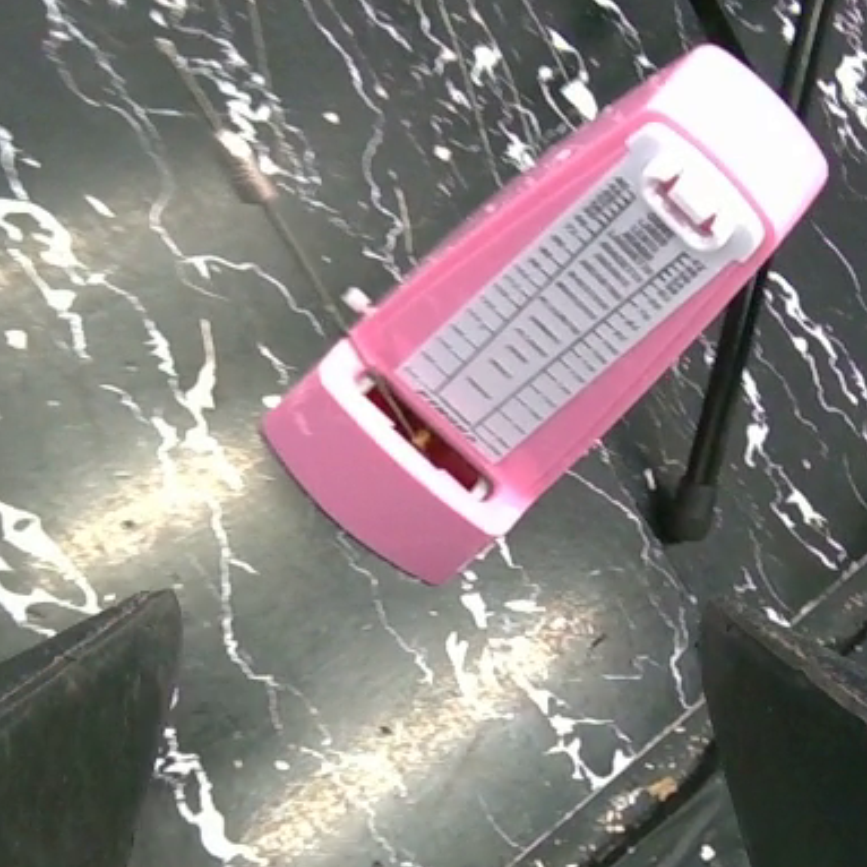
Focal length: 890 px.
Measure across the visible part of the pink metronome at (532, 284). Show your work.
Actual span: about 6.1 cm
Edge pixels: (469, 221), (642, 394)
Apparent span = sqrt((642 - 469)^2 + (394 - 221)^2) = 245 px
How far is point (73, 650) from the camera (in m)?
0.113
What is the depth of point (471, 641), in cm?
34.5
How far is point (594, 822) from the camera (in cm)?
35.5
